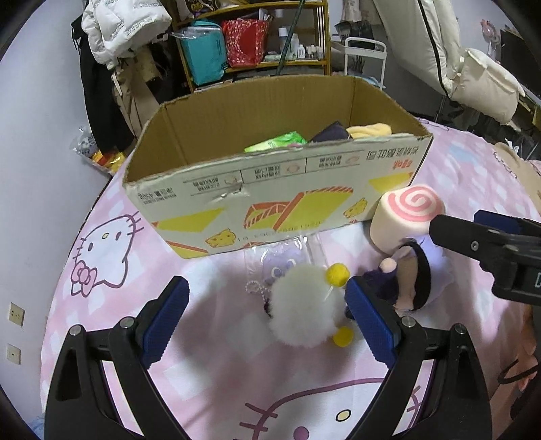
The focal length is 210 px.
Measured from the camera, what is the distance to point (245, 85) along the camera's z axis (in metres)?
0.198

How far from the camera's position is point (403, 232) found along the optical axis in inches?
5.95

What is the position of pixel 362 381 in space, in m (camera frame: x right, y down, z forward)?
(0.079, 0.134, 0.121)

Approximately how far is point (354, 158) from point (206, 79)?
3.159ft

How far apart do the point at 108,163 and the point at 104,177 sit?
8.20 inches

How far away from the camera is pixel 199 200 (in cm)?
13.4

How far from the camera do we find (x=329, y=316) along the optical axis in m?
0.123

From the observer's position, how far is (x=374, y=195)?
0.564ft

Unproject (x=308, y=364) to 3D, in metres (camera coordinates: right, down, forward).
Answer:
(0.033, 0.116, 0.137)

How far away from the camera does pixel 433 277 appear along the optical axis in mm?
124

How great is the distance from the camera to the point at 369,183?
0.155 m

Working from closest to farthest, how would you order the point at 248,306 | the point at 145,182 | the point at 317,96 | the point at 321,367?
the point at 145,182 < the point at 321,367 < the point at 248,306 < the point at 317,96

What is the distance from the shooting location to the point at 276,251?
199mm

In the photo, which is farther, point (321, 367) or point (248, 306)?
point (248, 306)

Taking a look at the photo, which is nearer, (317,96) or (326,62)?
(317,96)

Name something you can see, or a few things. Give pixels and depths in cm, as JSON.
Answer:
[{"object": "pink bedspread", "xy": [101, 288], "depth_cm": 18.9}, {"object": "white fluffy ball", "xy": [302, 306], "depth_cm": 12.4}, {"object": "cardboard box", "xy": [270, 189], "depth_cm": 13.9}, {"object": "small purple toy", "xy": [282, 262], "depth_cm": 18.9}]

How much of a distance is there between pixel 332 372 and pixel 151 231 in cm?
24.1

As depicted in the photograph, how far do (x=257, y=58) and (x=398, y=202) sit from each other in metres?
0.951
